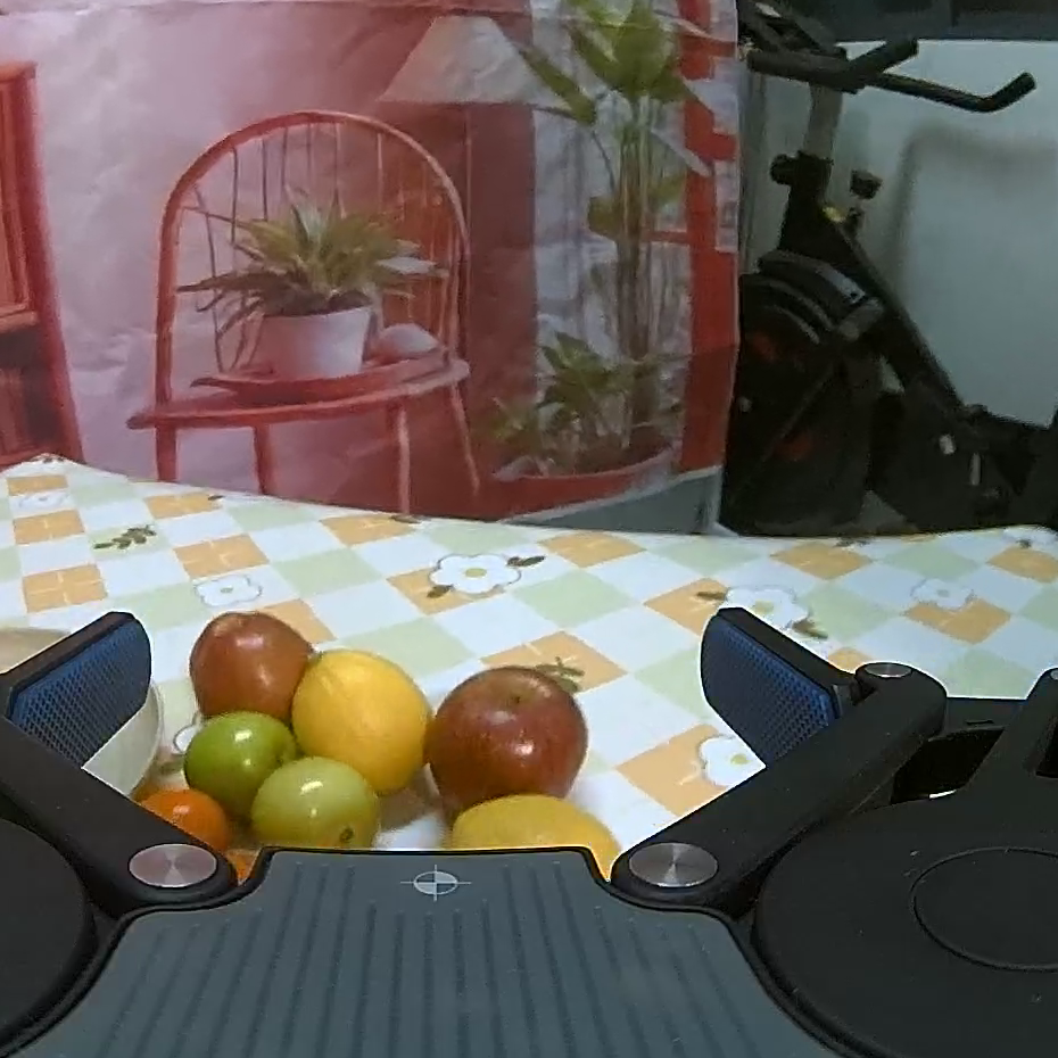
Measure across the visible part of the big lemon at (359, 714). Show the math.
Real size ≈ 5.7 cm
Edges: (299, 682), (423, 748)
Apparent size = sqrt((423 - 299)^2 + (748 - 682)^2) = 140 px
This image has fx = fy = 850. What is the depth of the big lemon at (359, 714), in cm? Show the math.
Distance = focal length * real size / apparent size = 850 * 5.7 / 140 = 34.6 cm
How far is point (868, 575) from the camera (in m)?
0.489
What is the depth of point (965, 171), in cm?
123.8
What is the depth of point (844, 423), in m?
1.277
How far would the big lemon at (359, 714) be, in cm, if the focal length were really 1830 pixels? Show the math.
Distance = focal length * real size / apparent size = 1830 * 5.7 / 140 = 74.5 cm
